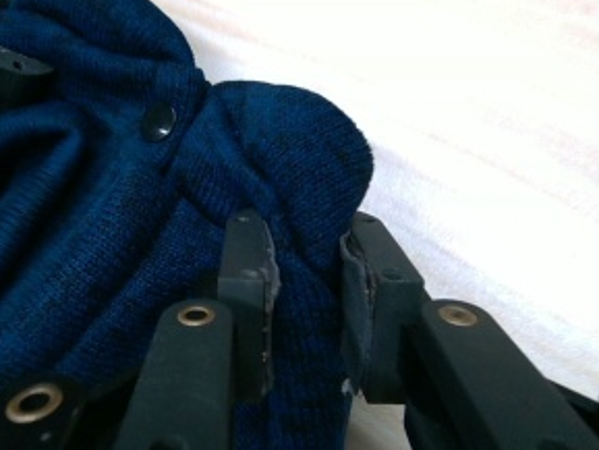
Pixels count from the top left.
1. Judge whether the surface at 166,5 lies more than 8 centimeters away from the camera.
yes
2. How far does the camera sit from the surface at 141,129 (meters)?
0.108 meters
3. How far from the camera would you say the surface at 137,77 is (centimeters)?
10.7 centimeters
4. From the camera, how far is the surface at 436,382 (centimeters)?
6.3 centimeters
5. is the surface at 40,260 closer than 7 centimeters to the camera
no
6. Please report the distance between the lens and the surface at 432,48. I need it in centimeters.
15.8 centimeters
